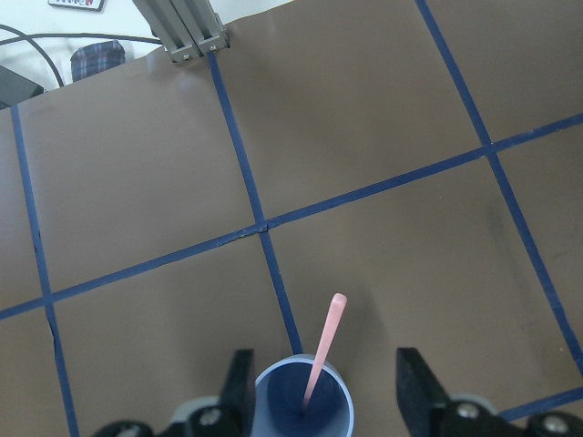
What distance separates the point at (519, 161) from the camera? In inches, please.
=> 16.5 inches
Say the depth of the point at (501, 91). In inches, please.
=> 17.1 inches
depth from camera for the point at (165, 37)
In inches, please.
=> 17.2 inches
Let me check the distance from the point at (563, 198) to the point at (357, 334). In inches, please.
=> 9.4 inches
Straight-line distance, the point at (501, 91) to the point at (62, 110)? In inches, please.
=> 19.2 inches
